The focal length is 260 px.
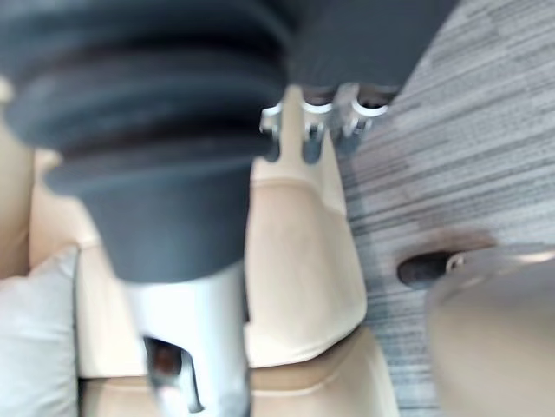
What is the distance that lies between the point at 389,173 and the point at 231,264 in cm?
59.8

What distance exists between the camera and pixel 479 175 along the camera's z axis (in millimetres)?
507

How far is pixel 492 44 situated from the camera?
1.753ft

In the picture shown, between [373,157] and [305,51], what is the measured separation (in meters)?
0.595

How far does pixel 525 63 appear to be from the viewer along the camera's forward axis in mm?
501

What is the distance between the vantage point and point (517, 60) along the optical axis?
0.508m

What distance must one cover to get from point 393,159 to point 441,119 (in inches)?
4.78

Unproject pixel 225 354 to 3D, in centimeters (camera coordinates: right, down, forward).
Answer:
(-1.2, 3.5, 6.8)

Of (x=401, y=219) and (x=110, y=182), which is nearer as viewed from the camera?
(x=110, y=182)

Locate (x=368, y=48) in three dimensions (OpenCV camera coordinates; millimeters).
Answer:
(27, -46, 71)

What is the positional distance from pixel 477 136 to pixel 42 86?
0.668 m

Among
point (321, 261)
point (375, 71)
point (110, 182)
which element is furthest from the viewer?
point (321, 261)

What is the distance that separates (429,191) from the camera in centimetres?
54.2

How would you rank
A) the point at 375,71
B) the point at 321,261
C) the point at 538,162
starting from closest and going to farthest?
the point at 375,71 < the point at 321,261 < the point at 538,162

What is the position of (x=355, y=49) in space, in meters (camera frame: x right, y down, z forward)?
(0.023, -0.045, 0.071)

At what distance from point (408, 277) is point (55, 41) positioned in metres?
0.591

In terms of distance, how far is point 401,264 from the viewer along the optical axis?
0.543 metres

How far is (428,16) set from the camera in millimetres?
66

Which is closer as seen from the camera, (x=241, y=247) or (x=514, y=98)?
(x=241, y=247)

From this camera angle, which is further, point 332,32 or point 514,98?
point 514,98

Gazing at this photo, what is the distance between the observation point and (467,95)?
21.21 inches

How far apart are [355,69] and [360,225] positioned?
0.553 m

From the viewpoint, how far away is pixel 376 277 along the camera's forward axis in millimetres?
564
